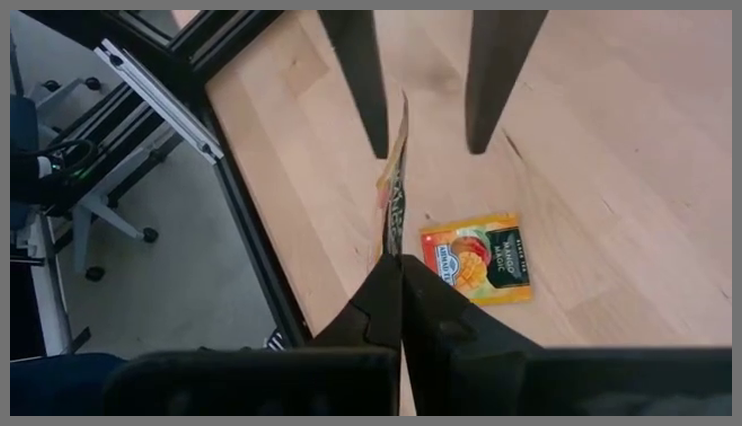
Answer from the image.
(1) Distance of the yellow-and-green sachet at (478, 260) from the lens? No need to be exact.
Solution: 28 centimeters
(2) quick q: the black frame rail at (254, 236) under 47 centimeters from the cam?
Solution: Yep
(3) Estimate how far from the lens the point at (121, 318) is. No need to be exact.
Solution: 164 centimeters
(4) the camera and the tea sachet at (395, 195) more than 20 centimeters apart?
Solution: Nope
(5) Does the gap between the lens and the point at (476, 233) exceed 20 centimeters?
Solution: Yep
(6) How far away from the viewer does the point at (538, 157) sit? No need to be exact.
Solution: 28 centimeters
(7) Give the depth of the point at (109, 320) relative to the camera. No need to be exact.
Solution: 167 centimeters
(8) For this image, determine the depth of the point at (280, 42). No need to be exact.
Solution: 41 centimeters
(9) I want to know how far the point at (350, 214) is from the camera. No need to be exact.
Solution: 34 centimeters
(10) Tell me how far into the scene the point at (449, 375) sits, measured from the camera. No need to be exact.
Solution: 6 centimeters
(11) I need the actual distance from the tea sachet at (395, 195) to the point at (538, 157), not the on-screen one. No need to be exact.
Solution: 20 centimeters
